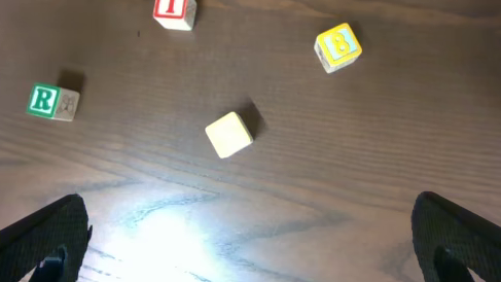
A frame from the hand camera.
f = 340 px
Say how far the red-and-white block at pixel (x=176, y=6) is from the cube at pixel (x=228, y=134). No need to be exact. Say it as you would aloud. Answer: Five inches
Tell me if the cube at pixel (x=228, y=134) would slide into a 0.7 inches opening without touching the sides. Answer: No
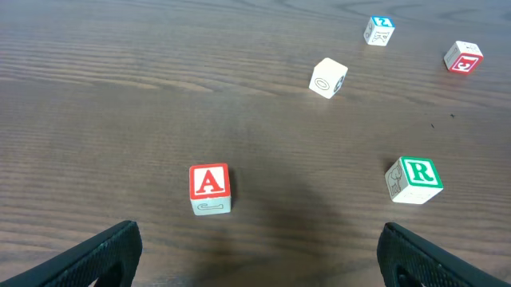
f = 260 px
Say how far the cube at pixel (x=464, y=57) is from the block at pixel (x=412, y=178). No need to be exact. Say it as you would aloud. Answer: Ten inches
